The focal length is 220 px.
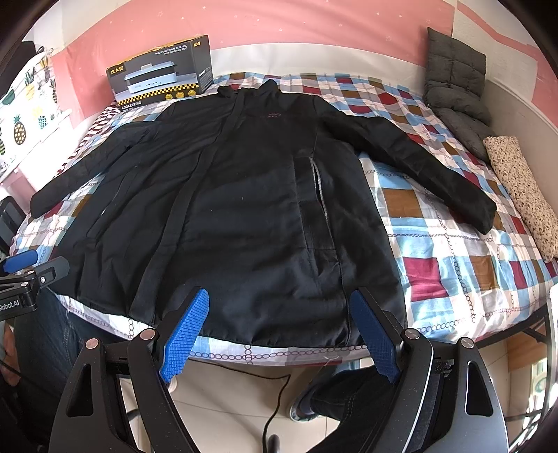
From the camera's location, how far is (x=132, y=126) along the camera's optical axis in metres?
0.427

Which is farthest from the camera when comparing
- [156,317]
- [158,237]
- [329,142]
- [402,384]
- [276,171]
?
[329,142]

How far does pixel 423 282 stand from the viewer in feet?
0.768

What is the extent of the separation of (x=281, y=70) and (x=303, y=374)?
1143 mm

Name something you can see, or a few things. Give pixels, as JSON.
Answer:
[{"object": "dark cable", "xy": [275, 408]}, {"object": "speckled pillow", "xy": [523, 192]}, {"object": "grey quilted cushion", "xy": [453, 80]}]

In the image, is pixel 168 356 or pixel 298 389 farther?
pixel 298 389

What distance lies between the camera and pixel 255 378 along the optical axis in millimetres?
512

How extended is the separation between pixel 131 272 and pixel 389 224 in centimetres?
36.1

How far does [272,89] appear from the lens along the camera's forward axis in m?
0.520

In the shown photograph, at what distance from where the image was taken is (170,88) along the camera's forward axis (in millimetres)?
617

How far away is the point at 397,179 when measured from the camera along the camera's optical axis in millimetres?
361

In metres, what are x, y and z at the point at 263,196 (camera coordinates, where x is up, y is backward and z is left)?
(0.050, -0.280, 0.018)

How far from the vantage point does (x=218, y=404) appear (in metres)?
0.456

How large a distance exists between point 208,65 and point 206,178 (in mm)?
724

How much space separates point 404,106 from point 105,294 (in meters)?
0.966

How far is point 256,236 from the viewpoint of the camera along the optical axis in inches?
9.64

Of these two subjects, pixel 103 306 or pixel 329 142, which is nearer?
pixel 103 306

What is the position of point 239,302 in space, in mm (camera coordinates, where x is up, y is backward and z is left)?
(-63, -192, 36)
